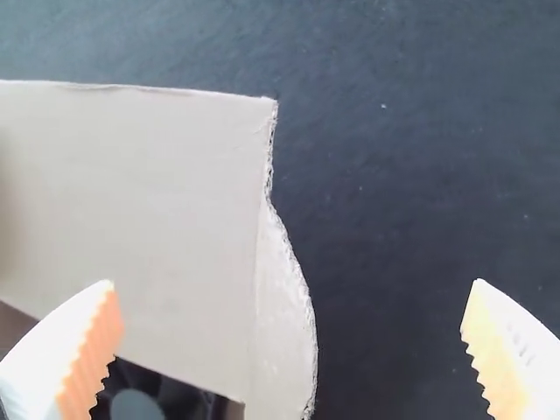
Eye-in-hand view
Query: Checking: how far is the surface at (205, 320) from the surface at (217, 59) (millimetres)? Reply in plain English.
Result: 204 mm or so.
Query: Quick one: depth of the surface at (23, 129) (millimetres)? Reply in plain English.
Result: The camera is 185 mm from the surface at (23, 129).
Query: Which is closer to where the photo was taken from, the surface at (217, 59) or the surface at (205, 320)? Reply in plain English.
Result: It's the surface at (205, 320).
